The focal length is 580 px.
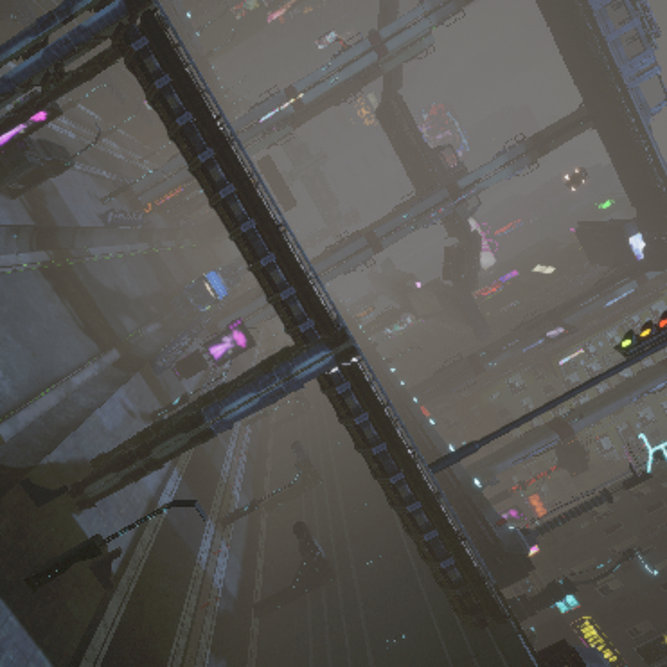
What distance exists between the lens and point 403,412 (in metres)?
49.1

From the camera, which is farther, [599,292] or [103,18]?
[599,292]

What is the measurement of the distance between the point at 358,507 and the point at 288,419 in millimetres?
24532

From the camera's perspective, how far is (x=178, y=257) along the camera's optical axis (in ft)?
226

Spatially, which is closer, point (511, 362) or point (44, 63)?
point (44, 63)

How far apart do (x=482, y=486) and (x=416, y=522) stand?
15.0 m

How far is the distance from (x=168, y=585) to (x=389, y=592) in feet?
35.2

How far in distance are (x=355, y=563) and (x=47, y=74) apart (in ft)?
90.4

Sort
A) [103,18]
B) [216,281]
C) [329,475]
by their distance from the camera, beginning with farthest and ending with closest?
[216,281] > [329,475] > [103,18]

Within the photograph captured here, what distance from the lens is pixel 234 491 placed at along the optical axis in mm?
38661

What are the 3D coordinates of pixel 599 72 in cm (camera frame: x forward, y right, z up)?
(5062, 2208, 2187)

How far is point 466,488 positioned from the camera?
111ft

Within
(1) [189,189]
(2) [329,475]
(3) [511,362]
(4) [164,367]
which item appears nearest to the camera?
(4) [164,367]

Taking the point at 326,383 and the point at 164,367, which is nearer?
the point at 326,383

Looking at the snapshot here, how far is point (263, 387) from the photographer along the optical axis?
20568 millimetres

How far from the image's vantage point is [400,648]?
2452 cm

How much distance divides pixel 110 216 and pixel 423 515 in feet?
113

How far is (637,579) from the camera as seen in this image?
3424 cm

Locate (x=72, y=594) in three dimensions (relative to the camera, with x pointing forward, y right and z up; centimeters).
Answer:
(1811, -859, -855)

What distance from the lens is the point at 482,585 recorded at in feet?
73.3

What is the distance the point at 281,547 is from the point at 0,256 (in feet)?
80.0

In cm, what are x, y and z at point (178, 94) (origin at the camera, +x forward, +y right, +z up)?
(1923, -532, 809)

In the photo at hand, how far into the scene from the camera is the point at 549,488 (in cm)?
7681
